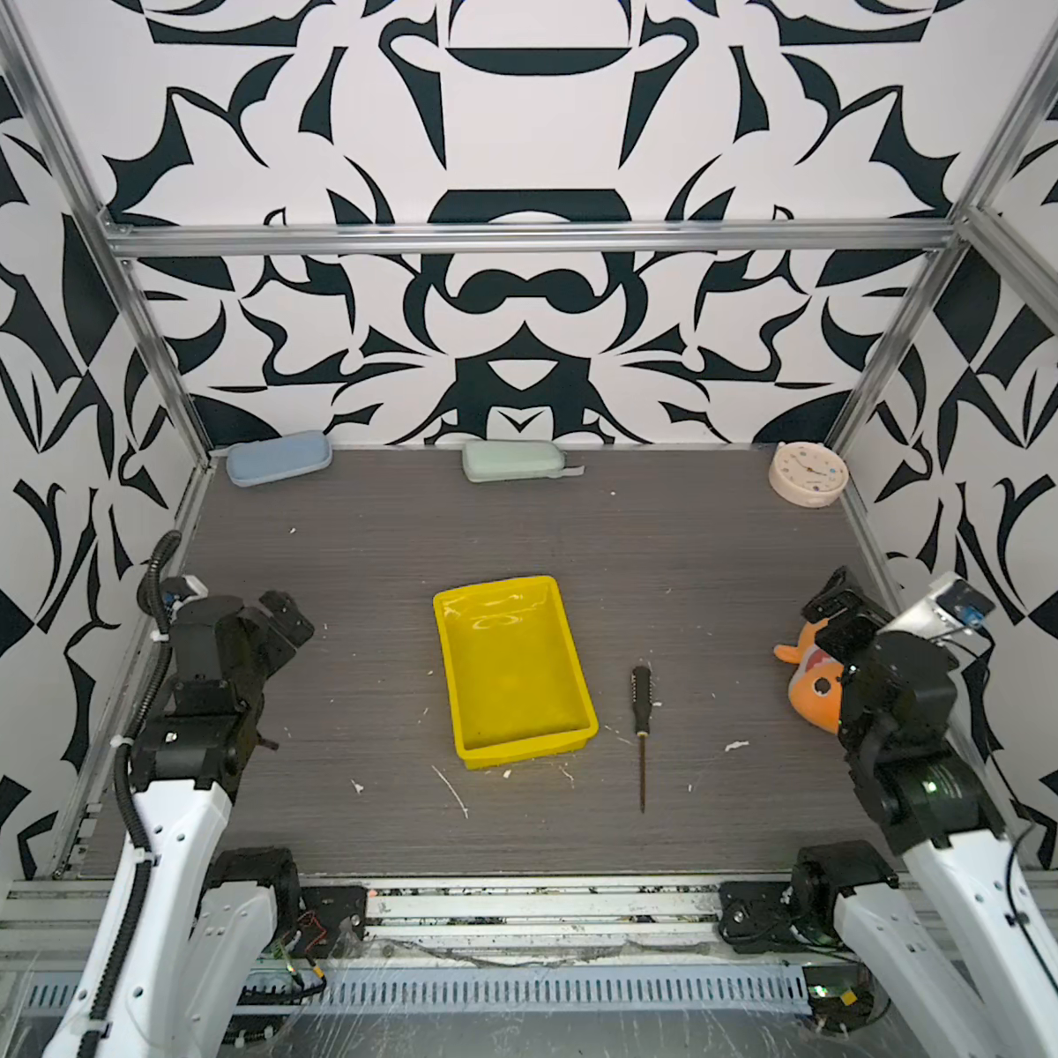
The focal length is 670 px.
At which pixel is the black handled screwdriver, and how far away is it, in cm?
(640, 683), 92.3 cm
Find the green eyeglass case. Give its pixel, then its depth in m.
(482, 462), 1.171 m
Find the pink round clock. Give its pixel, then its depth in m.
(807, 473), 1.165 m
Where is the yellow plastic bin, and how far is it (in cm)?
(516, 688), 93.0 cm
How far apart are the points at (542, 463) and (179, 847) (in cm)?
84.0
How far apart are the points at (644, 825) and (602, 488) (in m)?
0.557
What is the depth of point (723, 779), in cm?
86.2
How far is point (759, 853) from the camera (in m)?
0.807
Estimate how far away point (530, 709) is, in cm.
92.0
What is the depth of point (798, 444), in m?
1.199
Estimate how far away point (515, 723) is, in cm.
90.0
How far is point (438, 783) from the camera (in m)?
0.859
